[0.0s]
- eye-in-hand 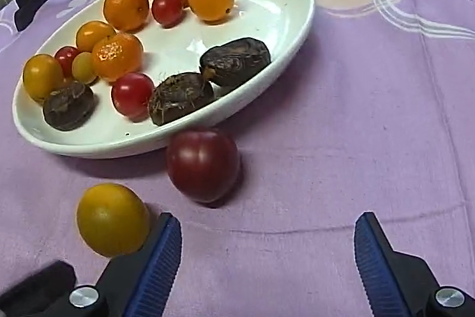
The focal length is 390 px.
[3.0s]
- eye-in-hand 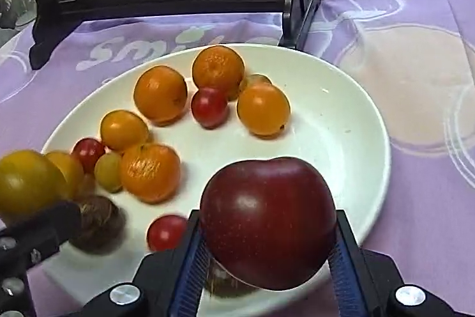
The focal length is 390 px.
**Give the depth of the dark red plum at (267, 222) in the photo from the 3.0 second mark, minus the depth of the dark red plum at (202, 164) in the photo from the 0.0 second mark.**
-3.7 inches

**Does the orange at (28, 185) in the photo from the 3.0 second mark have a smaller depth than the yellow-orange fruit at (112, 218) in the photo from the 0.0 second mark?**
yep

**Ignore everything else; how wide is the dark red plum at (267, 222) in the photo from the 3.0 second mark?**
around 1.4 inches

